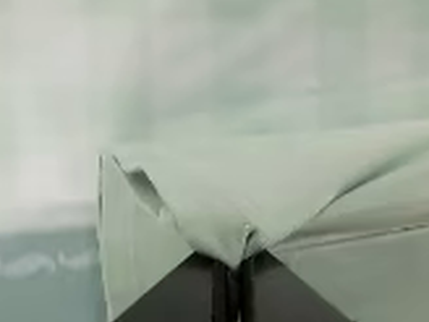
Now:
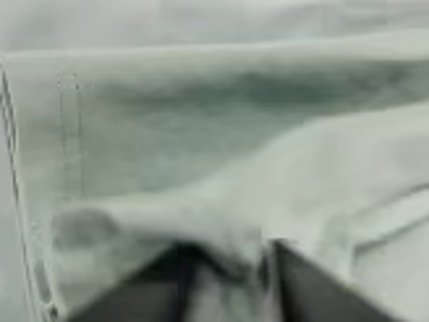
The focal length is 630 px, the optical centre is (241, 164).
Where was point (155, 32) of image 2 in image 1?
out of view
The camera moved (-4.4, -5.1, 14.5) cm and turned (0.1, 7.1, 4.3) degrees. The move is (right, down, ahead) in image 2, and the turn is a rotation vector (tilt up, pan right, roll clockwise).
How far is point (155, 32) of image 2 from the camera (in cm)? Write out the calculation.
In image 1: out of view, so can't triangulate
Depth by eye: about 23.7 cm
